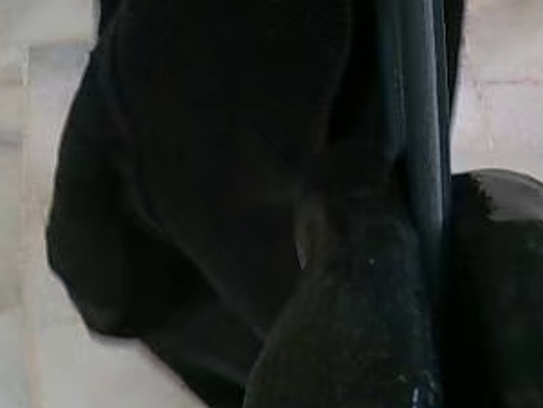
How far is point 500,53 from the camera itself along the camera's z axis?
91.0 cm

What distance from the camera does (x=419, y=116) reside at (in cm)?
7.8

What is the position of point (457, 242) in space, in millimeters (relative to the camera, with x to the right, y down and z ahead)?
(19, 4, 72)

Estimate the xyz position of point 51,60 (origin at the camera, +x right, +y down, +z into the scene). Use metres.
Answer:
(-0.278, -0.184, 0.965)

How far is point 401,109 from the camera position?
8.0 centimetres

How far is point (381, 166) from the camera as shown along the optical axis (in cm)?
7.9

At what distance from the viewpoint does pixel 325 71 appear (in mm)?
109

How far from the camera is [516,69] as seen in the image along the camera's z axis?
2.951 ft

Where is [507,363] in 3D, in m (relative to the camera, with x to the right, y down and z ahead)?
(0.019, 0.013, 0.058)

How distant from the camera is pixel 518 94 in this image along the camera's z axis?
0.887m

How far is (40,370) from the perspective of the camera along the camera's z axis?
835 mm

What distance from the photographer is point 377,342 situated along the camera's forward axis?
0.193 ft
